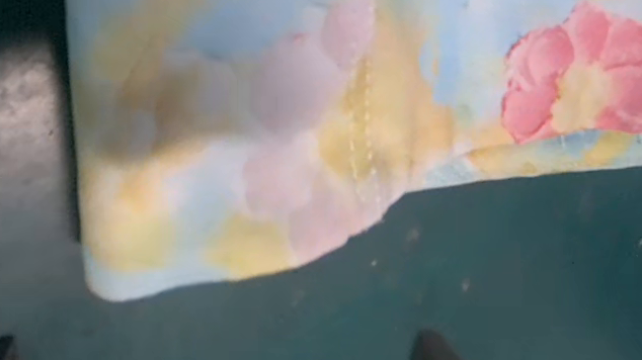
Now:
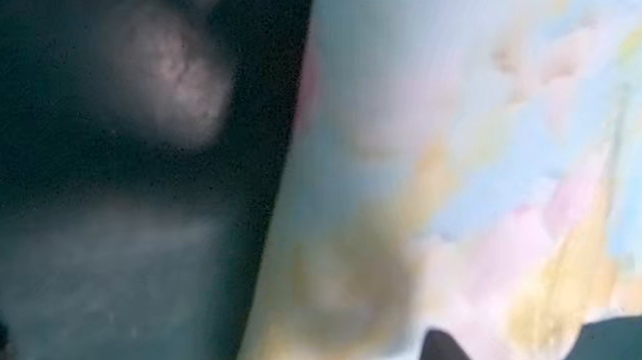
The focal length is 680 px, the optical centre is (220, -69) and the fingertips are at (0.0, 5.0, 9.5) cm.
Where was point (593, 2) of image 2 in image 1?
out of view
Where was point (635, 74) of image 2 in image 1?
out of view
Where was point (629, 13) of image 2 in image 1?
out of view
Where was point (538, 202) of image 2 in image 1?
[311, 30]
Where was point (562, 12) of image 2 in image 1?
out of view
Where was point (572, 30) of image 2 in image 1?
out of view
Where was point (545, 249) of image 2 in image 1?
[337, 78]
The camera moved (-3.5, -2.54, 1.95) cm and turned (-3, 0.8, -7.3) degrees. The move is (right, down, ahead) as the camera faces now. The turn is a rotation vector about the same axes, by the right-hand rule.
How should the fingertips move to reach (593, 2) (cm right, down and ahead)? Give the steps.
In image 1: out of view, so can't triangulate
Depth by eye ≈ 9.7 cm
Right of the camera = (x − centre x) × depth ÷ focal length = (593 − 220) × 9.7 ÷ 680 = 5.3 cm
Down from the camera = (y − centre y) × depth ÷ focal length = (2 − (-69)) × 9.7 ÷ 680 = 1.0 cm
From the fingertips = (right, down, depth) − fingertips = (5.3, 1.0, 9.7) − (0.0, 5.0, 9.5) = (5.3, -4.0, 0.2) cm
Would closing now pinch that exact spot? no
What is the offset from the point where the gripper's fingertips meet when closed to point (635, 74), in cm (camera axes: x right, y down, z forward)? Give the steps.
In image 1: out of view, so can't triangulate
Depth by eye ≈ 11.1 cm
Right of the camera = (x − centre x) × depth ÷ focal length = (635 − 220) × 11.1 ÷ 680 = 6.8 cm
Down from the camera = (y − centre y) × depth ÷ focal length = (74 − (-69)) × 11.1 ÷ 680 = 2.3 cm
From the fingertips = (right, down, depth) − fingertips = (6.8, 2.3, 11.1) − (0.0, 5.0, 9.5) = (6.8, -2.7, 1.6) cm
Would closing now pinch that exact spot? no
